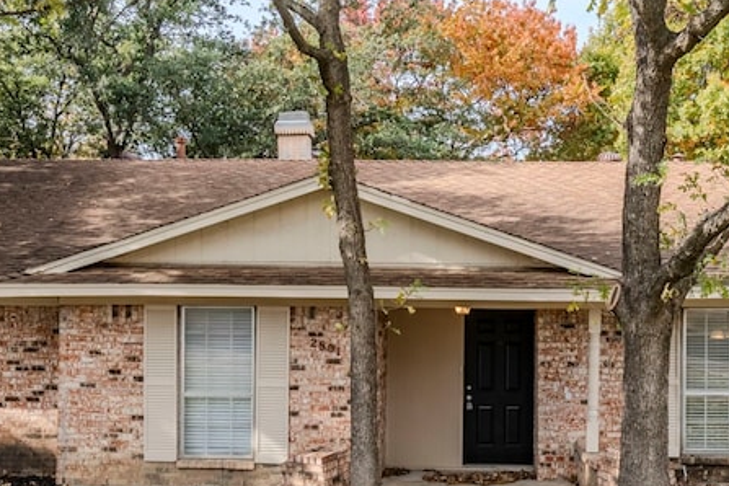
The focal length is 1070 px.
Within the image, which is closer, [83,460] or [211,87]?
[83,460]

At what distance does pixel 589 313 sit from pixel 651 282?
3153 mm

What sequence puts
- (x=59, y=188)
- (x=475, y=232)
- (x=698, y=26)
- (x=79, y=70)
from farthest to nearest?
(x=79, y=70)
(x=59, y=188)
(x=475, y=232)
(x=698, y=26)

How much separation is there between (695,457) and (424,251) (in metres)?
4.34

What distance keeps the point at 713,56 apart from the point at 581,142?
48.2 feet

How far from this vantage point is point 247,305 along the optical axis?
13255 millimetres

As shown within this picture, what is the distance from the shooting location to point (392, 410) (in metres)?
15.4

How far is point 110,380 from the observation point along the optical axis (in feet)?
43.8

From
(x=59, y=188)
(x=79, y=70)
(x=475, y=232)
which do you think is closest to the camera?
(x=475, y=232)

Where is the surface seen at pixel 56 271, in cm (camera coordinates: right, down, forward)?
(-368, 36, 1314)

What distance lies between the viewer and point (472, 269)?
1325 cm

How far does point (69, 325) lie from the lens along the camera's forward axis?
44.1 ft

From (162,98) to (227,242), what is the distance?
44.5ft

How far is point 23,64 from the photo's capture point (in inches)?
1010

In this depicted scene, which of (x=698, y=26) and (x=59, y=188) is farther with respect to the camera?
(x=59, y=188)

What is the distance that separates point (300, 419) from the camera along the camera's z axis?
42.9ft

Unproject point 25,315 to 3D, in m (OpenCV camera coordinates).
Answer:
(-4.46, 0.98, 14.45)

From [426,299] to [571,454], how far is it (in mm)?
2921

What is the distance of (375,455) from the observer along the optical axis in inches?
408

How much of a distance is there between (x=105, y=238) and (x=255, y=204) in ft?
10.5

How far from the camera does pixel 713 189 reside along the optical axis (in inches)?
652

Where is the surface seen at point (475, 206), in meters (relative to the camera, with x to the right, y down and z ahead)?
(1.67, -0.54, 16.03)

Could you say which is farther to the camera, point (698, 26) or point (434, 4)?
point (434, 4)
